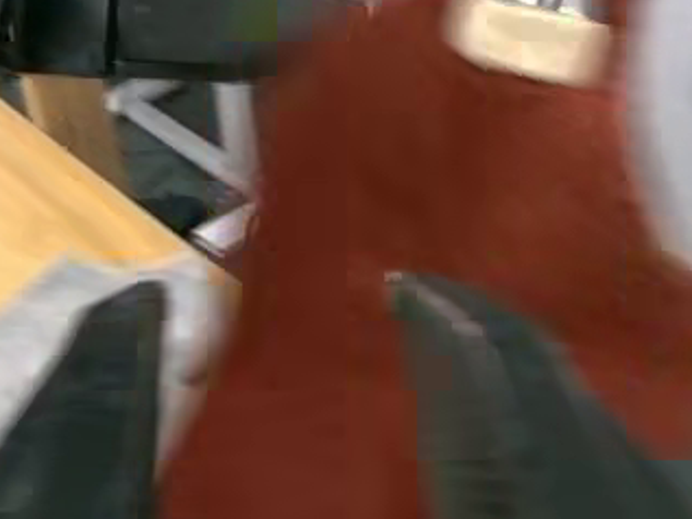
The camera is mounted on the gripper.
Operator: depth from camera for point 5,125
Roughly is fine.
Robot: Point 5,125 has a depth from the camera of 49 centimetres.
Operator: Compute the norm of the vector from point 42,173 to point 531,472. Roughly is fine.
Robot: Point 42,173 and point 531,472 are 43 centimetres apart.
Operator: Tell me: point 77,371 or point 57,169, which is nearer the camera?
Robot: Comparing point 77,371 with point 57,169, the nearer to the camera is point 77,371.
